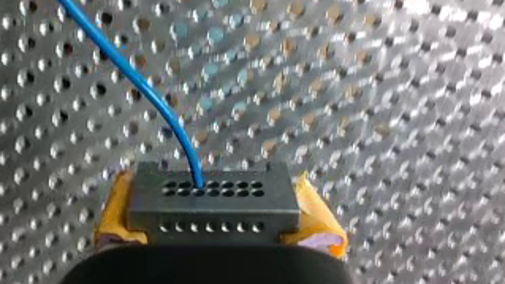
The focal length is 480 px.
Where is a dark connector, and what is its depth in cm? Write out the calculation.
Pixel: (214, 197)
Edge pixels: (127, 200), (298, 205)
Size in the image = sqrt((298 - 127)^2 + (205 - 200)^2) = 171 px
True size: about 4.1 cm
Depth = focal length * true size / size in the image = 480 * 4.1 / 171 = 11.5 cm
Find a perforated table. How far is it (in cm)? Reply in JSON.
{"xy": [409, 81], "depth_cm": 26.2}
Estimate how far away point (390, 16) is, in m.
0.252
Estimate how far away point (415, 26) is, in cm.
25.3
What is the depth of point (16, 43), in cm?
26.0
